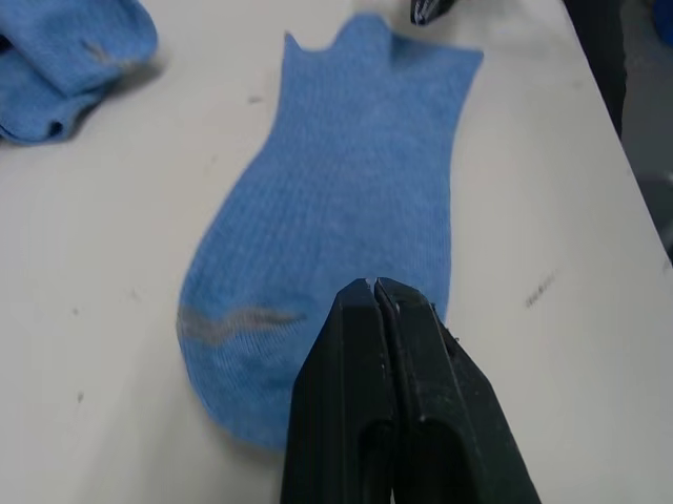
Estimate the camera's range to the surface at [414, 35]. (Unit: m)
Around 0.234 m.
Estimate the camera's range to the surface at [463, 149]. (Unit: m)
Around 0.167 m.
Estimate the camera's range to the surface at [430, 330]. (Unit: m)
Around 0.072 m.
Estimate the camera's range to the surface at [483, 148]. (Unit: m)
Around 0.168 m.
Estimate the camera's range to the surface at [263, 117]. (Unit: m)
Around 0.185 m.
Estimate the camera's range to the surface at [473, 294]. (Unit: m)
Around 0.124 m.
